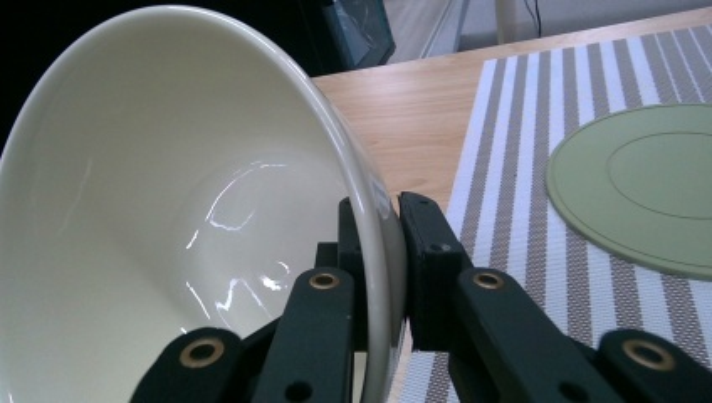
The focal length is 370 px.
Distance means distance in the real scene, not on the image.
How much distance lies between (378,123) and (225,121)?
0.271 meters

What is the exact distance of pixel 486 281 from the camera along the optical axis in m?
0.072

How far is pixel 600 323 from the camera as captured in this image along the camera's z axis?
19.6cm

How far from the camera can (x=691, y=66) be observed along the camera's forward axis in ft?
1.027

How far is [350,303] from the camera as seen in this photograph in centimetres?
6.6

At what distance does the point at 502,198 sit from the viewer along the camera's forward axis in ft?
0.915

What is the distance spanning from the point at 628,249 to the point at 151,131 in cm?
26.7

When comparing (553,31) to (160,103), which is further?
(553,31)

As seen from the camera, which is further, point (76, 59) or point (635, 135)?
point (635, 135)

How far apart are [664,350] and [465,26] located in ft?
6.561

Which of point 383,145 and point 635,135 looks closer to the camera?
point 635,135

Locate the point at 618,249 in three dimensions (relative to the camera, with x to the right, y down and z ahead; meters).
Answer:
(0.157, 0.029, 0.216)

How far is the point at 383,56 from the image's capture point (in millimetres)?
1987

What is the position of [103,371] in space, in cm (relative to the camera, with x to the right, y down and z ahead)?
(-11.2, 7.6, 16.1)

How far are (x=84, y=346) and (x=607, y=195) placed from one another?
0.311 meters

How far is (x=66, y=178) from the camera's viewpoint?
0.163 meters

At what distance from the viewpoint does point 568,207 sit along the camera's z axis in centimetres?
24.9

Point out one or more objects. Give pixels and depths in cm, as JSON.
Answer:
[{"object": "held bowl", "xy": [192, 220], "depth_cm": 18.3}, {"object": "green plate", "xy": [638, 187], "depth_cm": 24.1}]
